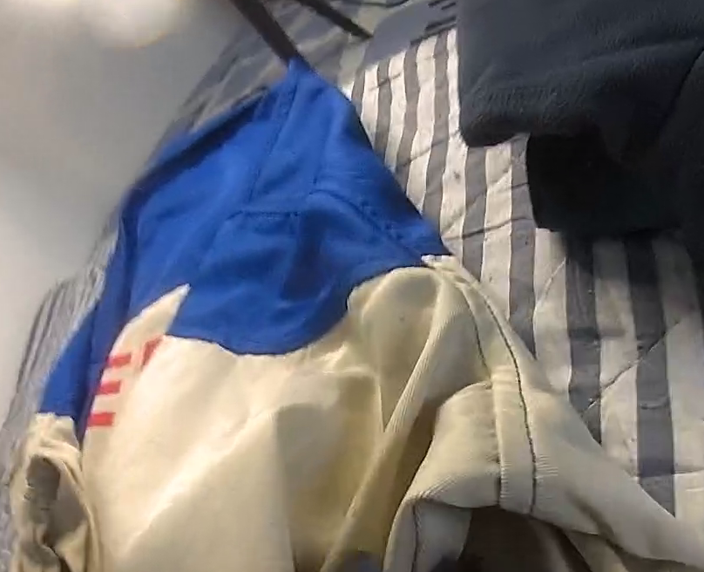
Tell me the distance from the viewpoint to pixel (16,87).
Around 0.671 m.

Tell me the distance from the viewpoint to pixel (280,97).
Around 0.354 m.

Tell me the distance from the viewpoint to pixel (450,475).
Around 0.099 m.

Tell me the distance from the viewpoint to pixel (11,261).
Around 0.623 m.

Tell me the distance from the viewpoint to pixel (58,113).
Around 0.727 m.

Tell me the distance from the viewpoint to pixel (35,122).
Around 0.691 m.

